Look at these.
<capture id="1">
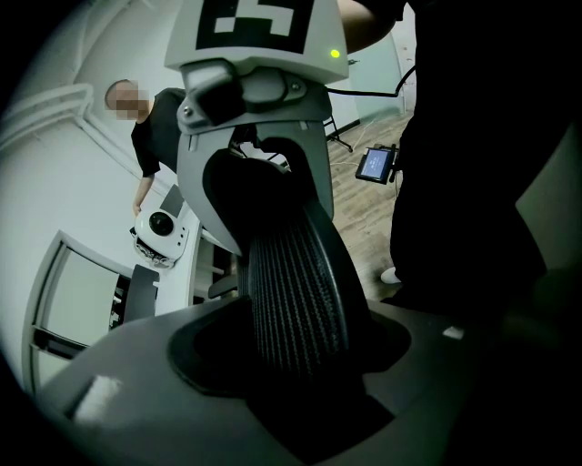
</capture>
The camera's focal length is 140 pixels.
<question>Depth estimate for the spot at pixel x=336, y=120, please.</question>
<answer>About 1.63 m</answer>
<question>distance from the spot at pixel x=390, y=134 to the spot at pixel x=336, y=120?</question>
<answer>About 0.78 m</answer>
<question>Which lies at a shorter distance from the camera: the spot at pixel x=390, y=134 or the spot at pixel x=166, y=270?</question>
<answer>The spot at pixel x=166, y=270</answer>
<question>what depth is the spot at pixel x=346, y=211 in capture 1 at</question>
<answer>About 1.26 m</answer>
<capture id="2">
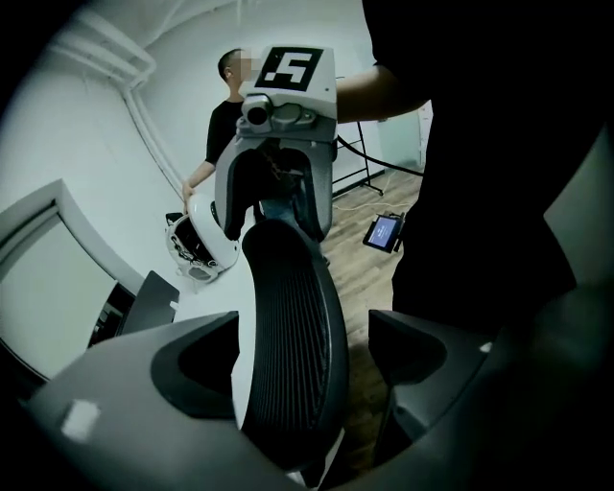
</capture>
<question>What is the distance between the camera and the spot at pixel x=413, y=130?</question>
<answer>About 1.80 m</answer>
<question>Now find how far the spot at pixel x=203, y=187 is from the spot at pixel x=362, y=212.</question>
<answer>About 2.07 m</answer>
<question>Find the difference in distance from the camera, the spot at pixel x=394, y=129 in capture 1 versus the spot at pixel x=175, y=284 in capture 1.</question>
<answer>About 0.58 m</answer>
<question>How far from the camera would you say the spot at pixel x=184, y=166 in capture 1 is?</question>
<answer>About 0.08 m</answer>
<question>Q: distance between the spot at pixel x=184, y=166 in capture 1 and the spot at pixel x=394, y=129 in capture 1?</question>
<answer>About 2.35 m</answer>
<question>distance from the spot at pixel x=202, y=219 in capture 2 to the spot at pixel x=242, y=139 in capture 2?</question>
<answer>About 0.59 m</answer>
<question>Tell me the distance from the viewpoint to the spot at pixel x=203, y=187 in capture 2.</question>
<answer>About 1.51 m</answer>
